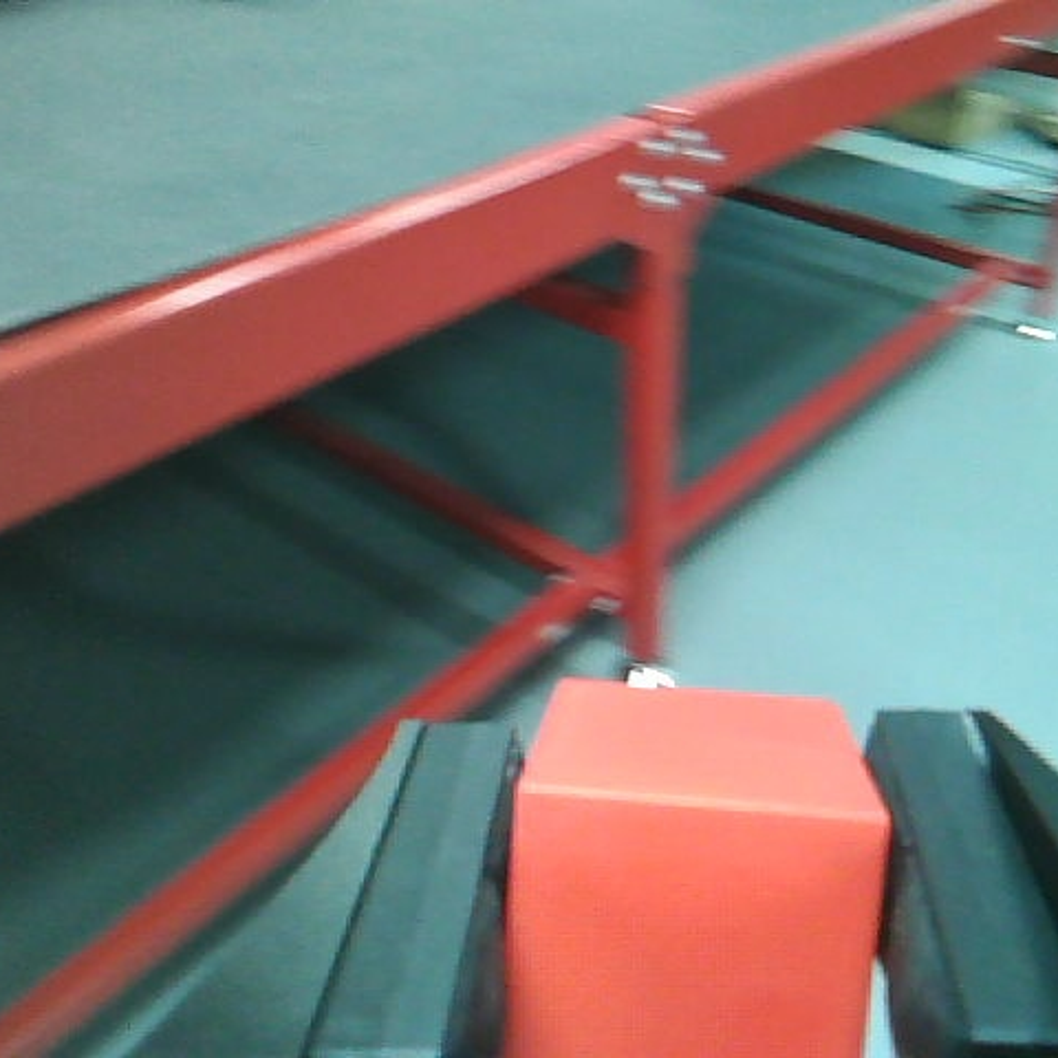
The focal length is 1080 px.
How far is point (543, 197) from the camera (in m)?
0.987
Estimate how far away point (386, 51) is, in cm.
105.6
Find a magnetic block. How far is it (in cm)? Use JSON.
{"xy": [697, 860], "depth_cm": 10.4}
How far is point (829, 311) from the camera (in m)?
2.426
